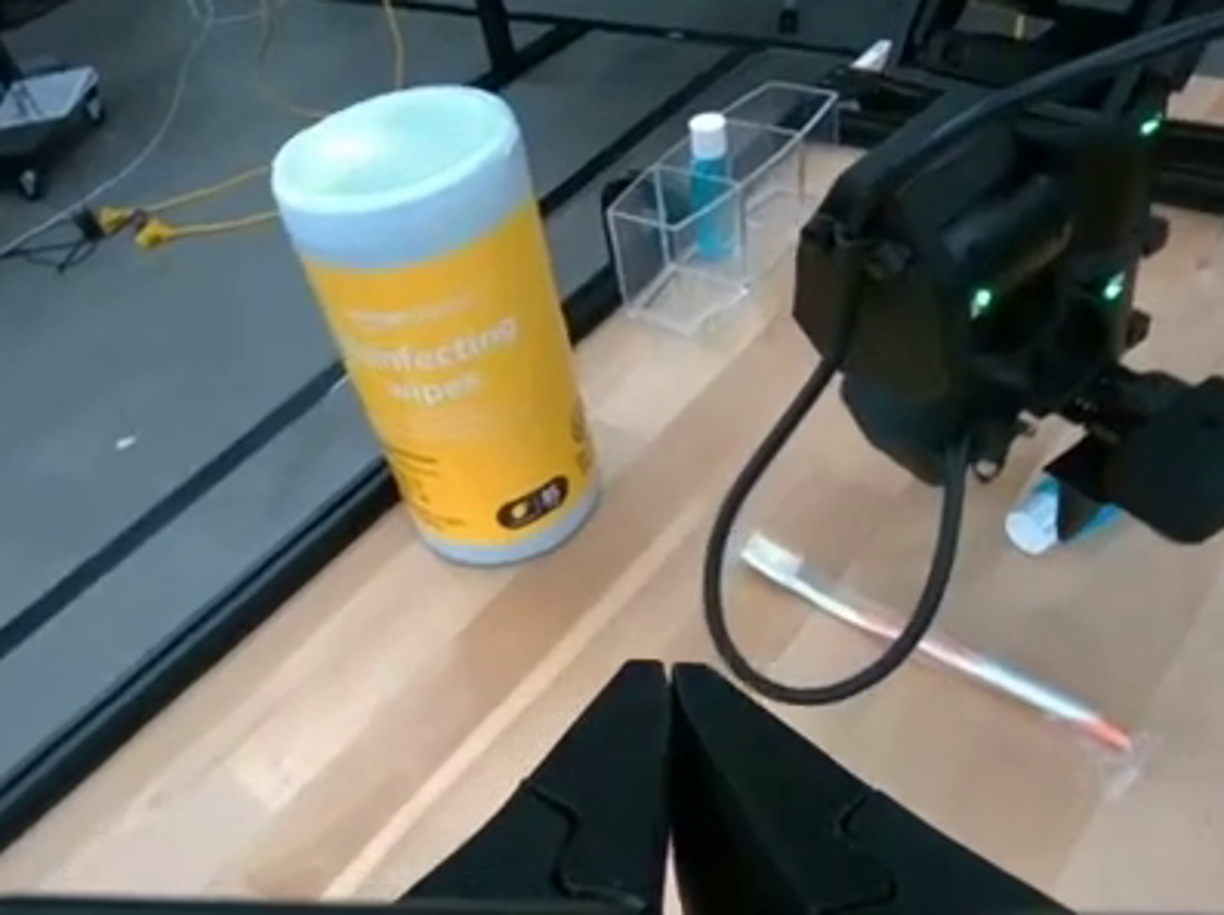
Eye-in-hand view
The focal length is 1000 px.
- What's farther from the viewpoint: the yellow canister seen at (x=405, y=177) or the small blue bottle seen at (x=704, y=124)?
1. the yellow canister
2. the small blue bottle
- 2. the small blue bottle
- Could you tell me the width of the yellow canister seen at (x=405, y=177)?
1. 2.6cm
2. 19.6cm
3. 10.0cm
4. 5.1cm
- 3. 10.0cm
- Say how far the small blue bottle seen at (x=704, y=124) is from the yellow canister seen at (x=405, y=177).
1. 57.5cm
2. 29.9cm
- 2. 29.9cm
